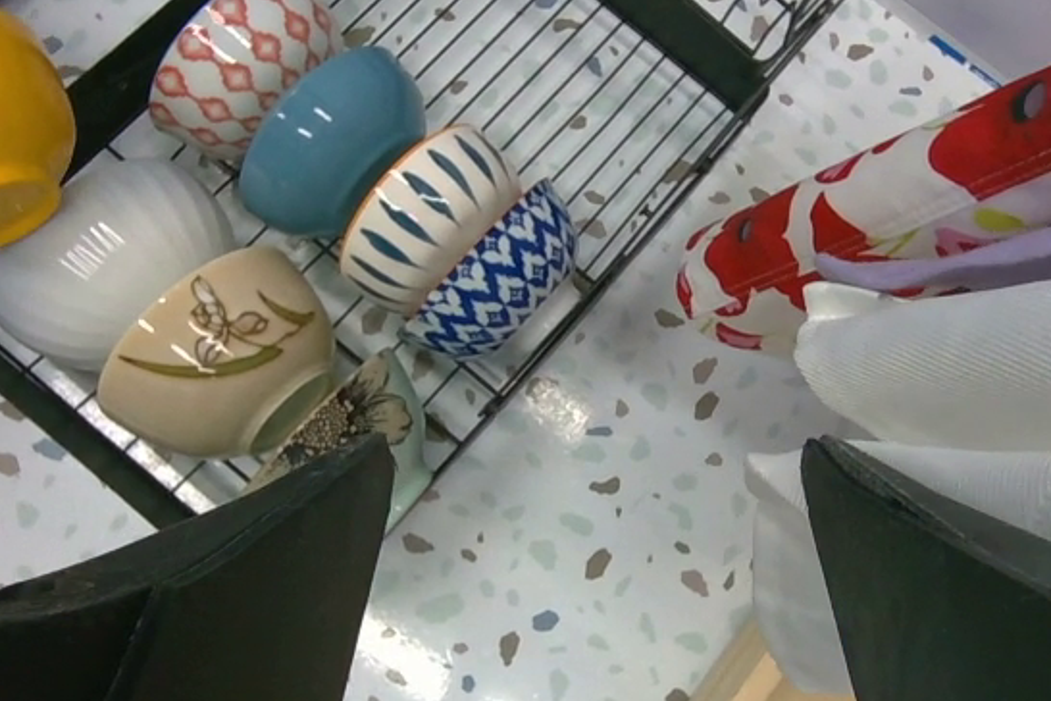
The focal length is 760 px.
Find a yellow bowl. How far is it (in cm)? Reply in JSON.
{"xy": [12, 124], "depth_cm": 28.6}
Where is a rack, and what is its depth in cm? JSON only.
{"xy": [605, 4], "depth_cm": 50.1}
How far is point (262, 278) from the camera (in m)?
0.360
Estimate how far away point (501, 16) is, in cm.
50.7
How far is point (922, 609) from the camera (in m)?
0.095
